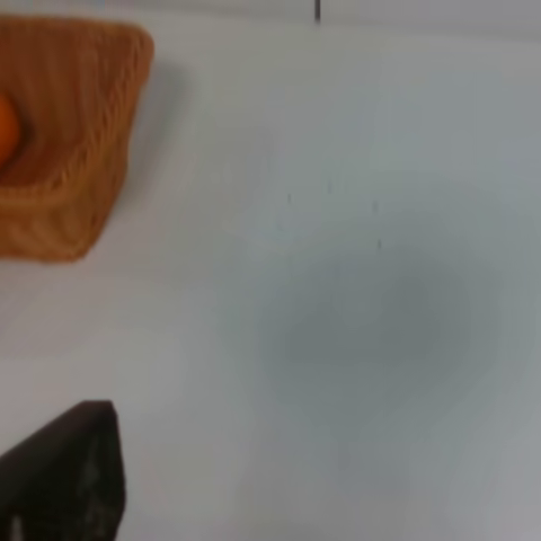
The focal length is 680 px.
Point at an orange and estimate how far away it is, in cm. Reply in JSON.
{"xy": [5, 129], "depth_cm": 51.8}
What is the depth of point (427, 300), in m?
0.472
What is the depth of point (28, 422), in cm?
41.0
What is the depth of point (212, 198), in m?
0.528
